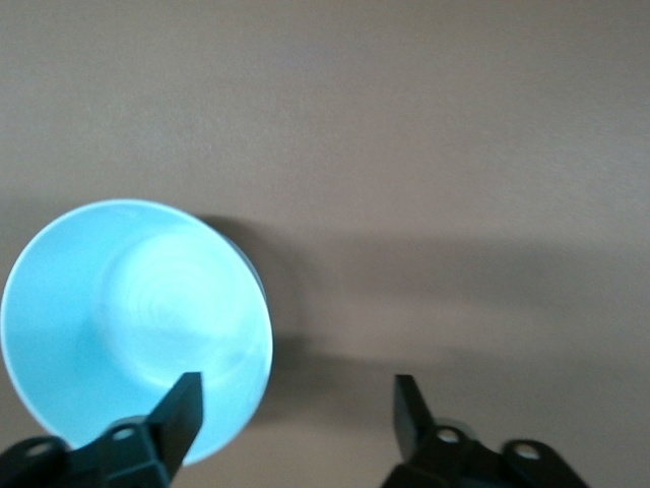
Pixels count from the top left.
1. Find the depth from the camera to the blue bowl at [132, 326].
It's 8.1 in away.
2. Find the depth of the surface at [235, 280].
It's 7.8 in away.
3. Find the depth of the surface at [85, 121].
It's 7.9 in away.
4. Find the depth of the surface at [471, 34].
It's 7.4 in away.
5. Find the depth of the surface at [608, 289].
It's 7.9 in away.
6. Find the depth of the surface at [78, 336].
It's 7.7 in away.
